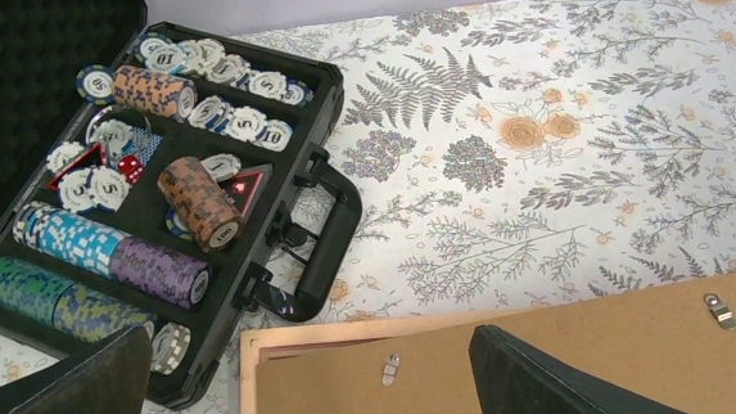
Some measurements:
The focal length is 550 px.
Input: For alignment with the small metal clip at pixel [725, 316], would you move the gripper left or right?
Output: right
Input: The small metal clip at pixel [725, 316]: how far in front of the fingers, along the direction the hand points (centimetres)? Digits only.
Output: 9.7
